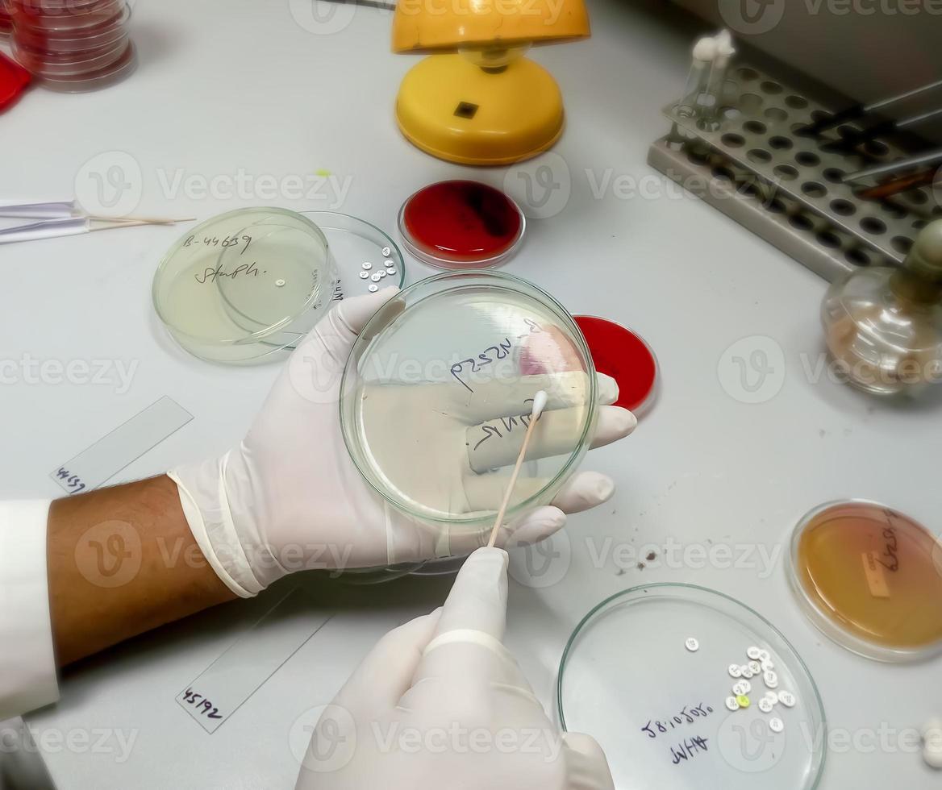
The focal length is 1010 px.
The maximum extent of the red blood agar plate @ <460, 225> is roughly 0.08m.
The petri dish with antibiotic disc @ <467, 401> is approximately 0.12m in width.
